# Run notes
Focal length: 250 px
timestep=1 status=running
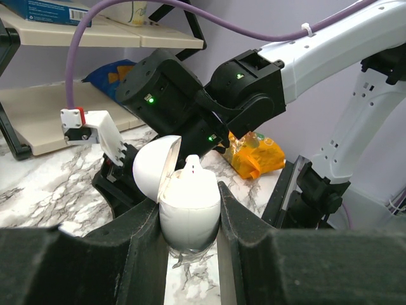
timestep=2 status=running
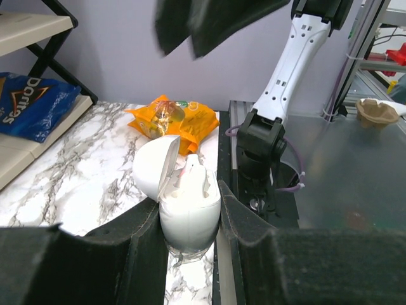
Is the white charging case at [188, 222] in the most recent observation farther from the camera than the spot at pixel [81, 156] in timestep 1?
no
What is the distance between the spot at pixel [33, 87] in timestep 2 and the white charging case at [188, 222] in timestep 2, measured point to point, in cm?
67.6
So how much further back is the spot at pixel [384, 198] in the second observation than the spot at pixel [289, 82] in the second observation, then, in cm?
9.8
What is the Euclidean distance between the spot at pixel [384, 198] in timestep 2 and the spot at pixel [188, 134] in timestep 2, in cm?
44.4
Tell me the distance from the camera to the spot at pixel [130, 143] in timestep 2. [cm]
60.3
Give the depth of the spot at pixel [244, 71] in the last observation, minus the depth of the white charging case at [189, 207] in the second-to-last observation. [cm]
61.7
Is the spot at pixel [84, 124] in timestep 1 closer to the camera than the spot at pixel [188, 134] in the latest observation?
yes
